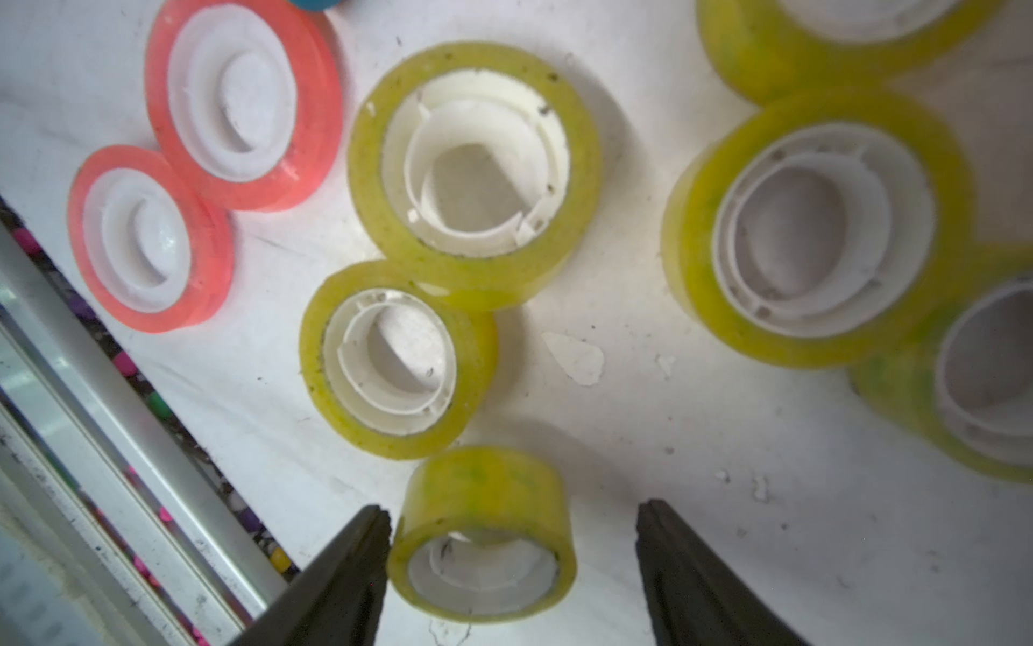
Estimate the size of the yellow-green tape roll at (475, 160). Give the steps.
Real span ~ 4.9 cm
Opposite edges: (377, 84), (572, 250)
Span in the image = sqrt((572 - 377)**2 + (250 - 84)**2) = 256 px
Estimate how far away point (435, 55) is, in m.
0.072
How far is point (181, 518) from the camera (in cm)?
14.1
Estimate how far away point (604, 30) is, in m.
0.083
